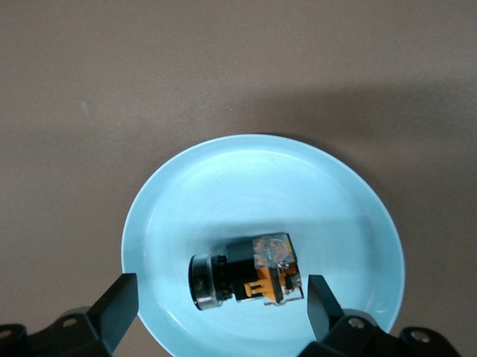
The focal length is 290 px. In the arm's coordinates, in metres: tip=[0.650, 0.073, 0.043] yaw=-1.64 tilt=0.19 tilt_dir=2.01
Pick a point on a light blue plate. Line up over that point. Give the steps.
Light blue plate: pixel (223, 178)
Going straight down, the gripper lands at: (226, 282)
Gap right in the picture ~ -0.006 m
Gap up in the picture ~ 0.058 m
Picture right, in the arm's axes = (cos(yaw), sin(yaw)) = (cos(-1.64), sin(-1.64)) = (-0.069, -0.998)
Picture up, in the arm's axes = (-sin(yaw), cos(yaw)) = (0.998, -0.069)
Move = gap right * picture right + gap up * picture up = -0.006 * (-0.069, -0.998) + 0.058 * (0.998, -0.069) = (0.058, 0.002) m
Target = tip + move = (0.650, 0.073) + (0.058, 0.002) = (0.708, 0.075) m
Length of the move = sqrt(0.058**2 + 0.002**2) = 0.058 m
Lined up before the move (within 0.02 m)? 0.058 >= 0.02, so no
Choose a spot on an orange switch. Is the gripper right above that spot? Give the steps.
Orange switch: pixel (246, 271)
Going straight down, the gripper lands at: (226, 282)
Gap right in the picture ~ 0.013 m
Gap up in the picture ~ 0.007 m
Picture right, in the arm's axes = (cos(yaw), sin(yaw)) = (cos(-1.64), sin(-1.64)) = (-0.069, -0.998)
Picture up, in the arm's axes = (-sin(yaw), cos(yaw)) = (0.998, -0.069)
Move = gap right * picture right + gap up * picture up = 0.013 * (-0.069, -0.998) + 0.007 * (0.998, -0.069) = (0.006, -0.013) m
Target = tip + move = (0.650, 0.073) + (0.006, -0.013) = (0.656, 0.060) m
Length of the move = sqrt(0.006**2 + (-0.013)**2) = 0.014 m
Lined up (within 0.02 m)? 0.014 < 0.02, so yes
